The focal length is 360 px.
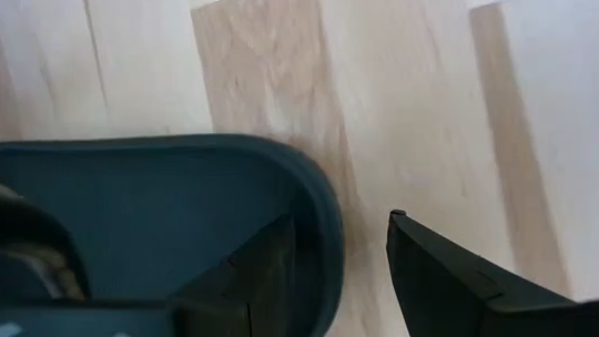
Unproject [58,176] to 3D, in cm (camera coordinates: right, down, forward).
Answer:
(-9.3, 0.3, 14.1)

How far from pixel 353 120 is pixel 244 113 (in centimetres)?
3.8

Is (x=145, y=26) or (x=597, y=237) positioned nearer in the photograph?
(x=597, y=237)

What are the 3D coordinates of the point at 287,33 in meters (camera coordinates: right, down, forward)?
(-0.004, -0.045, 0.120)

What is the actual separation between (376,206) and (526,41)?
6.6 centimetres

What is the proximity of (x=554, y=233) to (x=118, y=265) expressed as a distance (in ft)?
0.495

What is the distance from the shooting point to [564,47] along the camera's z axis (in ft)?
0.327

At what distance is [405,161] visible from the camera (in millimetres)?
114

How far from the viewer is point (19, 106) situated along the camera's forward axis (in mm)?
151

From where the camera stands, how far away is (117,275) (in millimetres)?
140

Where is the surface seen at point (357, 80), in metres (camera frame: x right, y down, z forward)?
(0.019, -0.028, 0.115)

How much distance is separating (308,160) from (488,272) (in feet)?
0.218

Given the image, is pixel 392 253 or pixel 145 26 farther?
pixel 145 26

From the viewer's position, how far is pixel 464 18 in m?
0.106

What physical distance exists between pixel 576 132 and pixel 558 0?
38mm

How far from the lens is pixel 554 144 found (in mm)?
102

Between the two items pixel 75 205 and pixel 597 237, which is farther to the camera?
pixel 75 205

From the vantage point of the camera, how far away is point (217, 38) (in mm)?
126

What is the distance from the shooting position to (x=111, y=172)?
13.5cm

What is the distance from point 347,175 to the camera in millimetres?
119

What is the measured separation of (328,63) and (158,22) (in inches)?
2.59
